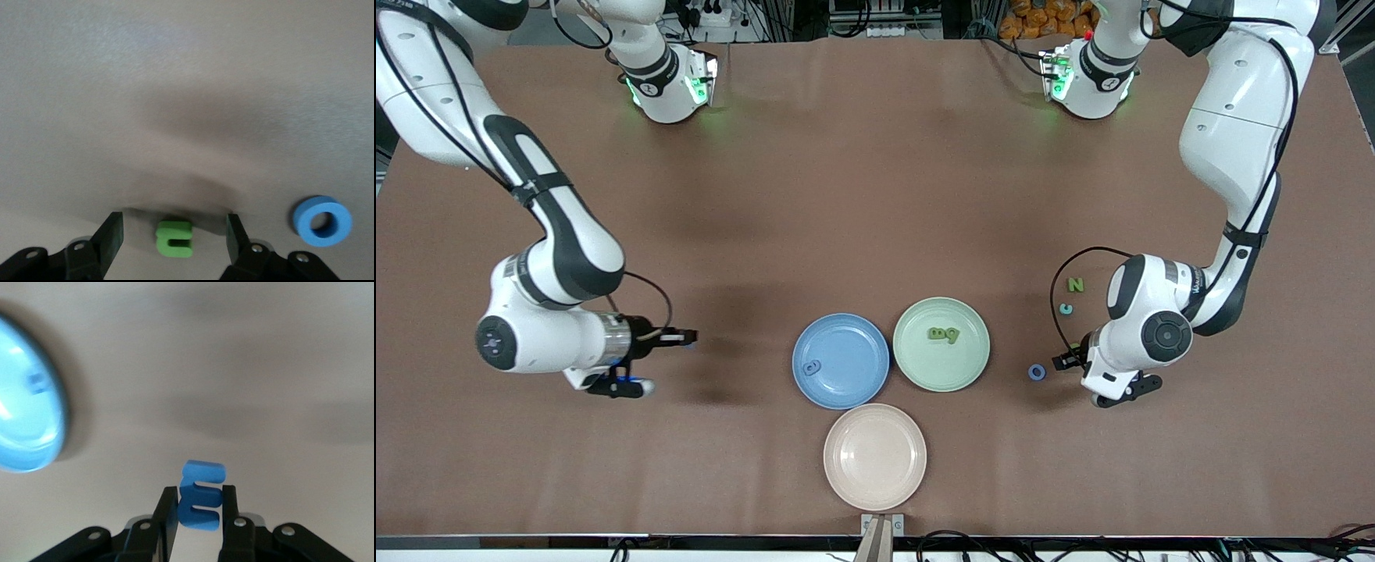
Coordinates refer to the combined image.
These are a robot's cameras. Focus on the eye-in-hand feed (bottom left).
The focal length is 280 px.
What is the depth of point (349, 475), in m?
0.236
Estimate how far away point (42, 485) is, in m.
0.363
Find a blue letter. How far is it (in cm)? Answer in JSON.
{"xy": [199, 496], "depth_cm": 14.4}
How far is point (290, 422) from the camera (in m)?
0.230
